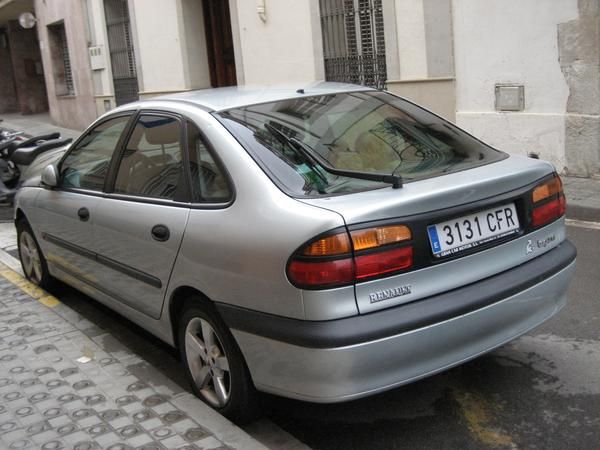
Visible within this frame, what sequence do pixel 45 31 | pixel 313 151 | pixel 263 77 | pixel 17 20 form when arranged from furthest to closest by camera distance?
pixel 17 20
pixel 45 31
pixel 263 77
pixel 313 151

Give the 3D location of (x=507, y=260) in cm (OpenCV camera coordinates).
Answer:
(92, 16, 340)

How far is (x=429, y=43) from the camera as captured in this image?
32.5 feet

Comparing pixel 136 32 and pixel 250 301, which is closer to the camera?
pixel 250 301

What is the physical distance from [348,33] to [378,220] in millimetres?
8808

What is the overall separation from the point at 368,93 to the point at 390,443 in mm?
1971

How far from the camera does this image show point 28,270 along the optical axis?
20.1 ft

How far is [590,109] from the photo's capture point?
8195mm

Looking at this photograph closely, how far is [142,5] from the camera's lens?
15977mm

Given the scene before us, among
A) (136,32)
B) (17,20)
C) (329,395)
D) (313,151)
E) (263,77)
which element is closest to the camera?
(329,395)

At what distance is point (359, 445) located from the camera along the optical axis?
132 inches

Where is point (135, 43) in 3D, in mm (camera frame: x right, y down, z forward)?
(-3519, -3882, 16484)

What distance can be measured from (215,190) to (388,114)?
1.13 meters

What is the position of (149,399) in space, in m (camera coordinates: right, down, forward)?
(-0.74, 0.85, 3.77)

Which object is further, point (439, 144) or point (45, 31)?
point (45, 31)

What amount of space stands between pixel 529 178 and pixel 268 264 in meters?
1.32

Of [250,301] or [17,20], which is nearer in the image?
[250,301]

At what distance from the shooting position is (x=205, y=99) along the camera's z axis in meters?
4.11

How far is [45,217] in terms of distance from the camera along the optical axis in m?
5.30

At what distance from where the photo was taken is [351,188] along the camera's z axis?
10.8ft

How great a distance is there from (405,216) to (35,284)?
3920 mm

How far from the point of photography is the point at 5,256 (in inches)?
283

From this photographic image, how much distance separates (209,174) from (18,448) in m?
1.48
